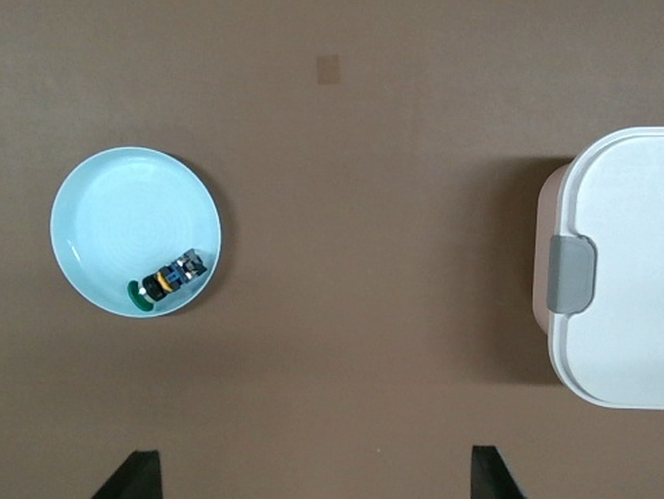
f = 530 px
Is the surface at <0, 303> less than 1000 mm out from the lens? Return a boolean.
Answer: True
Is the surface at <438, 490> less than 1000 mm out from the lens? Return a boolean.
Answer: True
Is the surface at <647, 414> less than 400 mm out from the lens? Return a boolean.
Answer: False
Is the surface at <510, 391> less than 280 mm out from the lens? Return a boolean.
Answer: False
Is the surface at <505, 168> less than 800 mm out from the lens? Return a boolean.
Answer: True
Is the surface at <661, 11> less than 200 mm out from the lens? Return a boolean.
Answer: False
